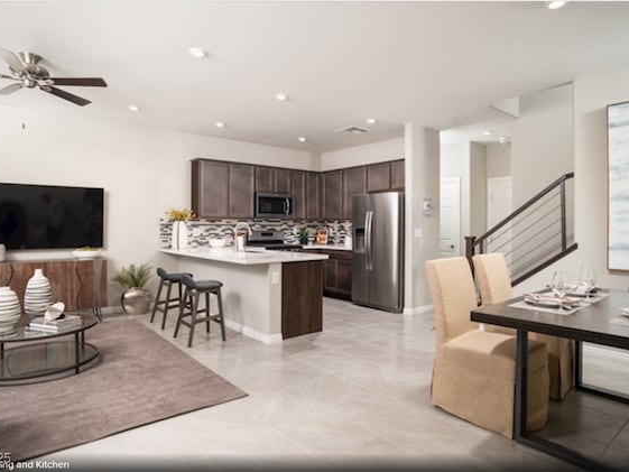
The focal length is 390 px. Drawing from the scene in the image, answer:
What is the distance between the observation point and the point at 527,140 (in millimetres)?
5382

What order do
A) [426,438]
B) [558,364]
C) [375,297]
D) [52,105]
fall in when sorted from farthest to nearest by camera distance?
[375,297] → [52,105] → [558,364] → [426,438]

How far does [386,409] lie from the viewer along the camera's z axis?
103 inches

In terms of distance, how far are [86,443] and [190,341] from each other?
1763 millimetres

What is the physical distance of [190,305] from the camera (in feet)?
14.8

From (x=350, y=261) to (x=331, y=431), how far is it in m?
4.22

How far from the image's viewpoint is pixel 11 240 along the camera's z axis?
15.5ft

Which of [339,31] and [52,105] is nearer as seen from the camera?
[339,31]

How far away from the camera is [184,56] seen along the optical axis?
3299mm

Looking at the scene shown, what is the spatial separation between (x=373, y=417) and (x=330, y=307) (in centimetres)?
351

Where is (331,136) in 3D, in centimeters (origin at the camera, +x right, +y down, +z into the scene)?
(27, -164, 635)

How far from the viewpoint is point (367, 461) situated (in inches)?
79.8

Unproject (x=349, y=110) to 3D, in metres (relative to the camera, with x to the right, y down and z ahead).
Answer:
(0.44, -1.59, 4.91)

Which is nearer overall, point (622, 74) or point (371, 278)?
point (622, 74)

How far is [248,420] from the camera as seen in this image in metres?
2.45

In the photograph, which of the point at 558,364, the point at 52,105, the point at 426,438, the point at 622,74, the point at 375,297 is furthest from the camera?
the point at 375,297

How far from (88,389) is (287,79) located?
10.5 ft

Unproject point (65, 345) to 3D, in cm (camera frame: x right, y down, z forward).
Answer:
(-259, 114, 396)

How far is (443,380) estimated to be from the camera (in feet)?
8.44

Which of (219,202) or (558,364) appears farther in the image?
(219,202)

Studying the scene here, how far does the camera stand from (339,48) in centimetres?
317

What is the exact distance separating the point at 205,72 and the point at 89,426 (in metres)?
3.04

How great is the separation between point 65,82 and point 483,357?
3.76 metres
